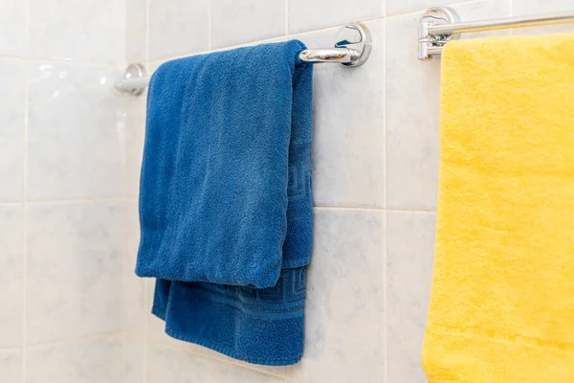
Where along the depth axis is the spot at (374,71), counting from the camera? about 5.5 ft
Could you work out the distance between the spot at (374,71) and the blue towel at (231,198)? about 1.1 ft
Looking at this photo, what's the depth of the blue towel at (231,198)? about 5.7 ft
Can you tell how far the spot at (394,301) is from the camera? about 5.4 ft
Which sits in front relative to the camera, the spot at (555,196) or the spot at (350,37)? the spot at (555,196)
